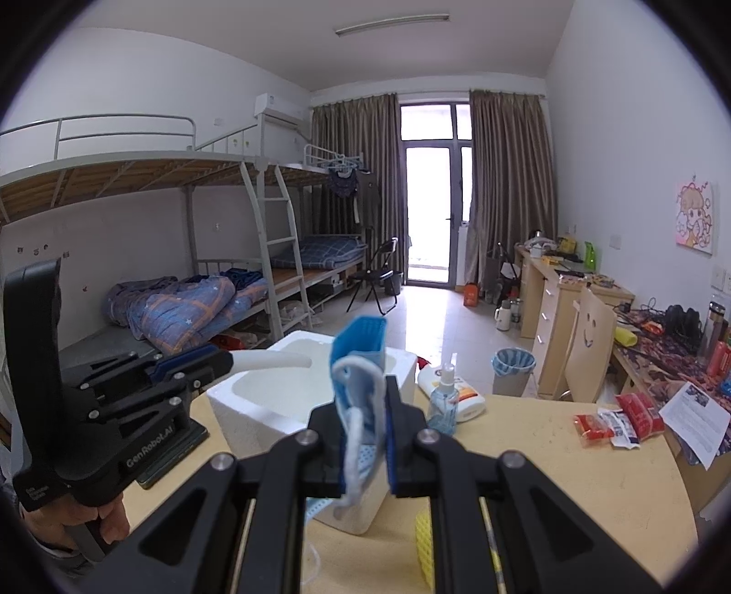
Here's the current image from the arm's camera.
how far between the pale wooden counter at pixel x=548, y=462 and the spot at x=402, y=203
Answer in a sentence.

The estimated distance from the spot at x=402, y=203 to the pale wooden counter at pixel x=548, y=462 is 3.56 metres.

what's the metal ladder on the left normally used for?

climbing up to the top bunk

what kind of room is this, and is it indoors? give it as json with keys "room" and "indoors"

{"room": "dorm room", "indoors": true}

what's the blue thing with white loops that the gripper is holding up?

it looks like a blue disposable face mask with white ear loops.

